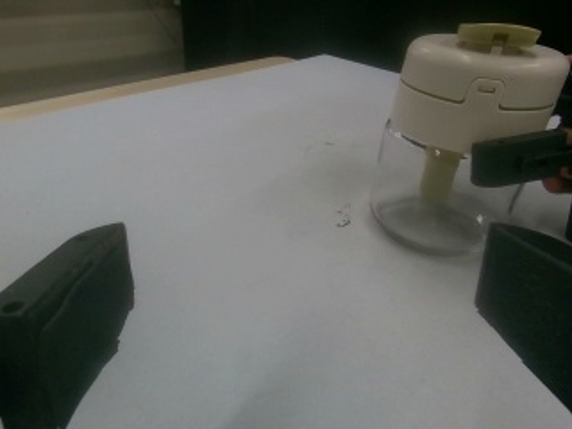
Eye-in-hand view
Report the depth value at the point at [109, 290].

7.9 cm

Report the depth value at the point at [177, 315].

18.7 cm

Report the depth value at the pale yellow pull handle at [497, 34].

20.0 cm

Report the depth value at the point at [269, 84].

50.8 cm

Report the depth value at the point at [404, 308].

21.0 cm

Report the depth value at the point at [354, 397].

16.3 cm

